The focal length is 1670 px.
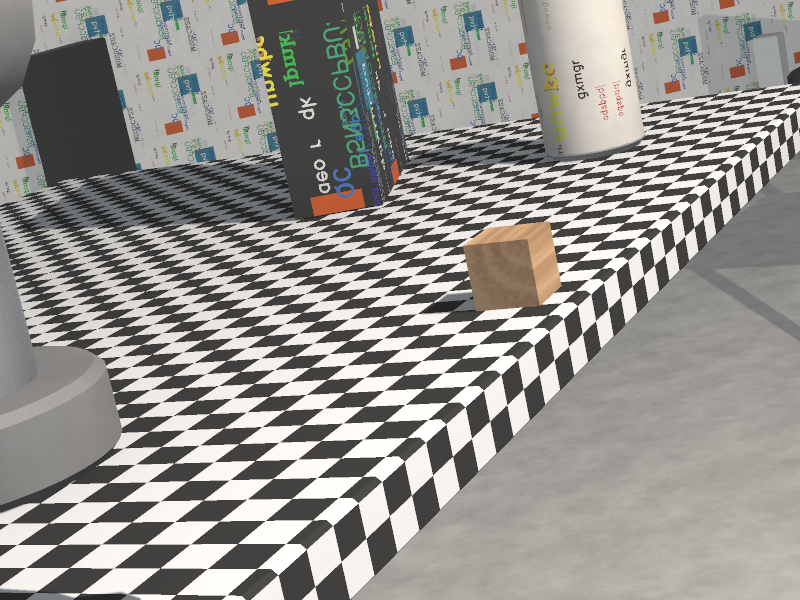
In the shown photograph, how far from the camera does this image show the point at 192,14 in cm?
394.9

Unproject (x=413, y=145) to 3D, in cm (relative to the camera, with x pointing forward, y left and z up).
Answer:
(128.9, -1.0, 11.9)

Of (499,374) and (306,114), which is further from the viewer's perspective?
(306,114)

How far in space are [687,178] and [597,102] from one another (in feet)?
0.429

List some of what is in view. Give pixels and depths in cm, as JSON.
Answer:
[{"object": "block", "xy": [512, 266], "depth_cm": 74.2}]

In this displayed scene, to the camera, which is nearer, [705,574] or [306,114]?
[306,114]

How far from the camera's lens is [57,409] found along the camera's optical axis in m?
0.620

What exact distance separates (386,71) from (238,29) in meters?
2.865

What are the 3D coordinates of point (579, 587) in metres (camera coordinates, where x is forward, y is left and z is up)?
(1.991, -0.214, -0.343)

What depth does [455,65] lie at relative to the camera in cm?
410.8

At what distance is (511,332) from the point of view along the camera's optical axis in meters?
0.709

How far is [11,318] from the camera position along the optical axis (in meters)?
0.641

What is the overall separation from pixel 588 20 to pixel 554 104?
58 millimetres

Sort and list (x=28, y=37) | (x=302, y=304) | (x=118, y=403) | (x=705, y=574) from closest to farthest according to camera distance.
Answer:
(x=28, y=37)
(x=118, y=403)
(x=302, y=304)
(x=705, y=574)

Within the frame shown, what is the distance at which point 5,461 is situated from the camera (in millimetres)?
606

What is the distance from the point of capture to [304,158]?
1.062m

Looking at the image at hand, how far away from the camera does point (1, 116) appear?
12.798ft

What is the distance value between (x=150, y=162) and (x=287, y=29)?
9.855ft
